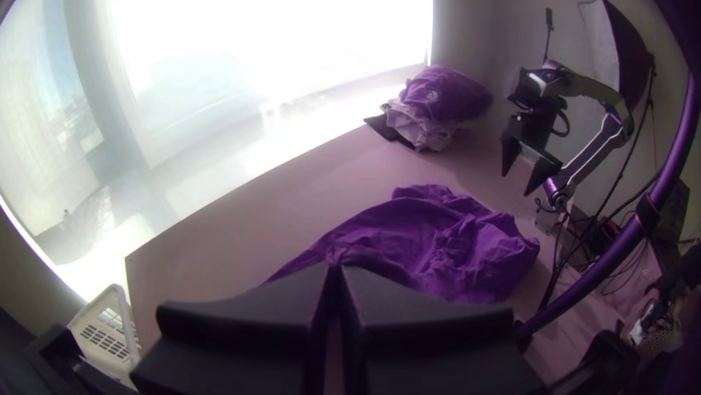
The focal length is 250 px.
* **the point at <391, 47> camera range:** 37 inches
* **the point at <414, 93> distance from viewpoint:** 27 inches
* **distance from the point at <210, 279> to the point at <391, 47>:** 42 inches
